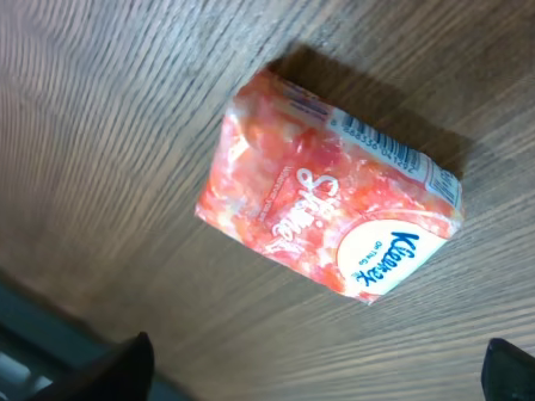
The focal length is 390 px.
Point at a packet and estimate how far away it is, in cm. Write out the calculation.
Position in the image: (336, 201)
Edges: (220, 138), (432, 252)
Size in the image = √((432 − 220)² + (252 − 138)²) = 241 px
True size ≈ 7.3 cm
Depth = focal length × true size ÷ size in the image = 390 × 7.3 ÷ 241 = 11.8 cm
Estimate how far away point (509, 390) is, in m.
0.081
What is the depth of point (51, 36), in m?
0.143
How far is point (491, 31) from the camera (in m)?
0.098
